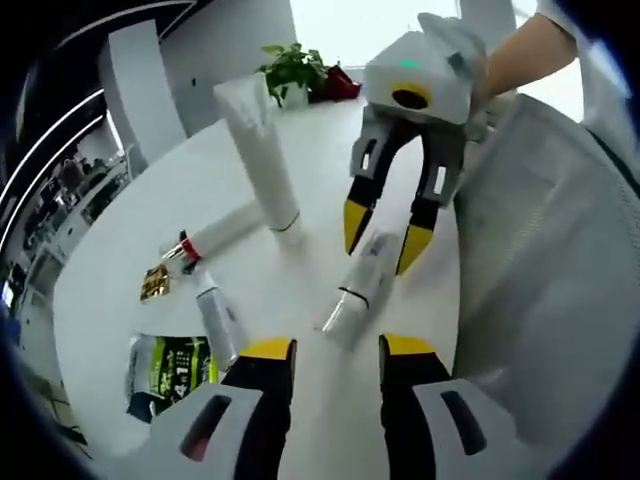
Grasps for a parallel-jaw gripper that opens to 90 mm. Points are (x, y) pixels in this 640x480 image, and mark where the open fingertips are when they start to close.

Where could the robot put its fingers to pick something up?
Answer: [[331, 269], [398, 295]]

